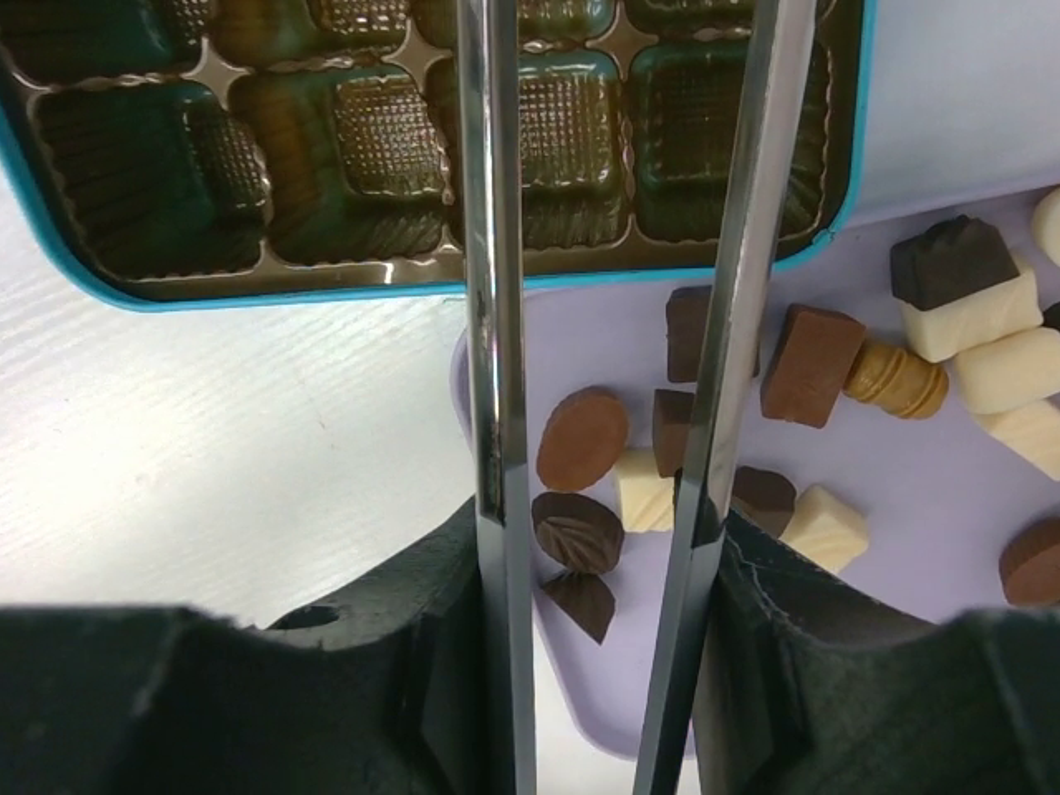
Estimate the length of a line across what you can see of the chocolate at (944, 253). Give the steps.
Real size ≈ 2.1 cm
Edge pixels: (934, 226), (961, 297)
Apparent size = √((961 - 934)² + (297 - 226)²) = 76 px
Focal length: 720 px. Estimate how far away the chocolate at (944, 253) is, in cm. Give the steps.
Depth = focal length × real size / apparent size = 720 × 2.1 / 76 = 19.9 cm
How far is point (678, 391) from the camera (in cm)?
23.4
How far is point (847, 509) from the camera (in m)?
0.252
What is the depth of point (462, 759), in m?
0.085
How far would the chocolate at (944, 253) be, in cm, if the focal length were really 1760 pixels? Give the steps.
Depth = focal length × real size / apparent size = 1760 × 2.1 / 76 = 48.6 cm
